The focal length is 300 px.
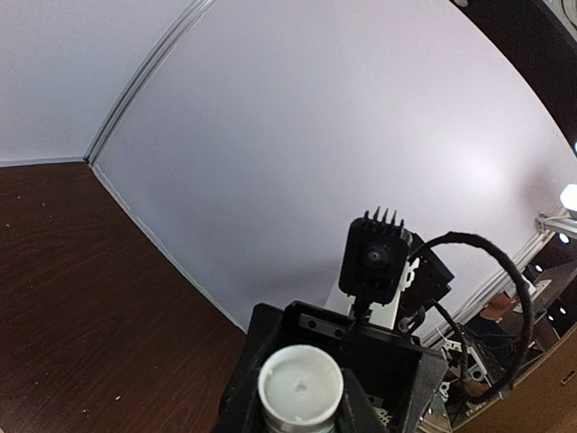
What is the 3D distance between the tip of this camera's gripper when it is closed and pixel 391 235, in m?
0.096

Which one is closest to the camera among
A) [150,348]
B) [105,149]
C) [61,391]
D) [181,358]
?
[61,391]

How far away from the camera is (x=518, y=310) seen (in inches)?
23.74

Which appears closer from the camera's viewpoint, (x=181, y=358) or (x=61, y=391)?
(x=61, y=391)

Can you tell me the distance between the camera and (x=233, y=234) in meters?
0.722

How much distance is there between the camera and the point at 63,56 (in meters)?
0.421

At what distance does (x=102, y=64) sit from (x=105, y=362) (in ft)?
2.039

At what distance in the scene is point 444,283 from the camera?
235 mm

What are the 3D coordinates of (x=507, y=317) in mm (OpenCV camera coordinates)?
(565, 244, 656)

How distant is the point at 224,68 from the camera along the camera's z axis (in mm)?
650

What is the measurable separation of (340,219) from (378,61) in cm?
37.3

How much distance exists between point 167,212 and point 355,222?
0.680 metres

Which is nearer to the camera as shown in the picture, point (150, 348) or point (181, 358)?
point (150, 348)

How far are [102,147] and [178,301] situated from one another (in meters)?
0.502

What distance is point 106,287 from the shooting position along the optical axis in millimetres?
486

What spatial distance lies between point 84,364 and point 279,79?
673 millimetres

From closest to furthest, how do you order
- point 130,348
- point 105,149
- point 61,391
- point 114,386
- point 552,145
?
point 61,391 < point 114,386 < point 130,348 < point 552,145 < point 105,149

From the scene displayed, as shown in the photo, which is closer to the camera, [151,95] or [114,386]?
[114,386]

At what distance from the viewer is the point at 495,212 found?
61.9 cm

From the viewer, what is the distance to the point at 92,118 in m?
0.635

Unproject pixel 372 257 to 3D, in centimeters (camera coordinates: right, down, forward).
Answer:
(4.3, 1.8, 16.9)

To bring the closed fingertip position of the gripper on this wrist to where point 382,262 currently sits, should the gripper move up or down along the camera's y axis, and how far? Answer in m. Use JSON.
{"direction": "up", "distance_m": 0.032}

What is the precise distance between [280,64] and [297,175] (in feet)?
0.867

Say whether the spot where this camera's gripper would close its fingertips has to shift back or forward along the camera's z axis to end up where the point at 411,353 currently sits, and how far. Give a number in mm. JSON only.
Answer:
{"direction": "forward", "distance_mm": 76}

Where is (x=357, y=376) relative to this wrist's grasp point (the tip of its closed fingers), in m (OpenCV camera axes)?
(0.039, 0.047, 0.089)

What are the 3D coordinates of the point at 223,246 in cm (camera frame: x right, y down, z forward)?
(-18.0, 5.1, 73.1)

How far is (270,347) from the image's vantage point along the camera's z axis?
0.170 metres
